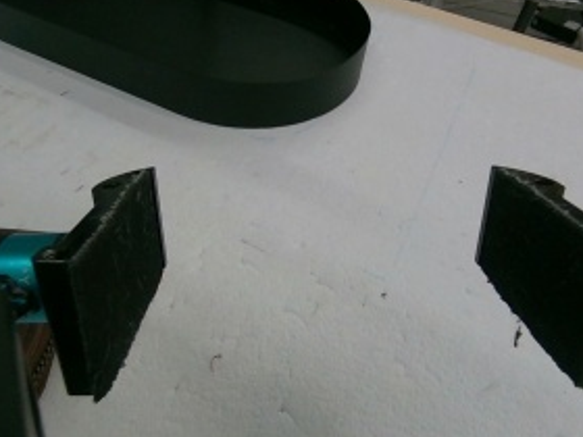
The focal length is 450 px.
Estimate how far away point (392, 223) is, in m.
0.217
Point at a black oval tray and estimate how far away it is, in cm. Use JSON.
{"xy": [227, 44], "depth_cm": 31.0}
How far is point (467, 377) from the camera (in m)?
0.170
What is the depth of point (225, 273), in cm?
19.2
